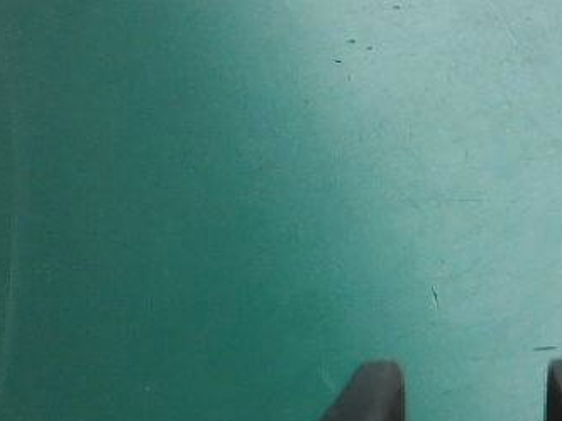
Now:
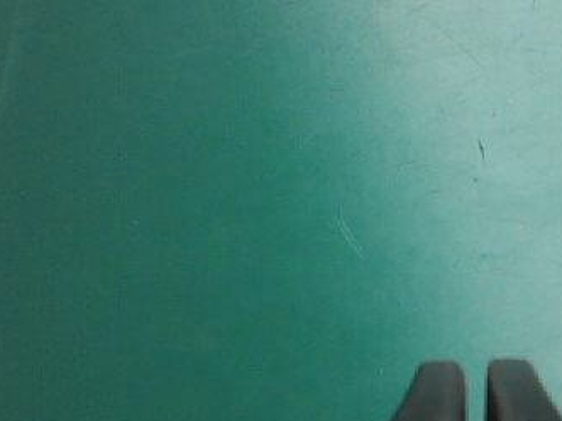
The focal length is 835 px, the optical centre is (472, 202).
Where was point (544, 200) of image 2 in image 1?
[490, 337]
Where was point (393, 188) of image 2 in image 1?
[364, 337]
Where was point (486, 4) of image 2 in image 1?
[427, 159]
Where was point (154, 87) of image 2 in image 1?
[148, 259]
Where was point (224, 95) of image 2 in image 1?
[210, 262]
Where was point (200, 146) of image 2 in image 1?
[195, 312]
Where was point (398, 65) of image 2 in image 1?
[357, 221]
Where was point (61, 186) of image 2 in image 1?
[79, 361]
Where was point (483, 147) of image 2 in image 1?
[436, 293]
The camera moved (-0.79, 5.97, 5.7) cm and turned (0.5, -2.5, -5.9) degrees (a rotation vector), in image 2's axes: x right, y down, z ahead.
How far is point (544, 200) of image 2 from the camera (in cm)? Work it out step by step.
Same point in image 1: (490, 337)
Lens distortion: small
Without the rotation = (490, 337) rotated by (-0.5, 2.5, 5.9) degrees = (512, 348)
Parallax in y = 348 - 200 = 148 px
Pixels from centre = 348 - 202 = 146 px
Depth = (focal length · move down - pixels from centre · move ahead) / parallax = (835 · 5.97 - 146 · 5.7) / 148 = (4984.95 - 832.2) / 148 = 4152.75 / 148 = 28.1 cm
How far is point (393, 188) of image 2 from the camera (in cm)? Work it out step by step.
Same point in image 1: (364, 337)
Lens distortion: small
Without the rotation = (364, 337) rotated by (-0.5, 2.5, 5.9) degrees = (387, 334)
Parallax in y = 334 - 188 = 146 px
Pixels from centre = 334 - 202 = 132 px
Depth = (focal length · move down - pixels from centre · move ahead) / parallax = (835 · 5.97 - 132 · 5.7) / 146 = (4984.95 - 752.4) / 146 = 4232.55 / 146 = 29.0 cm
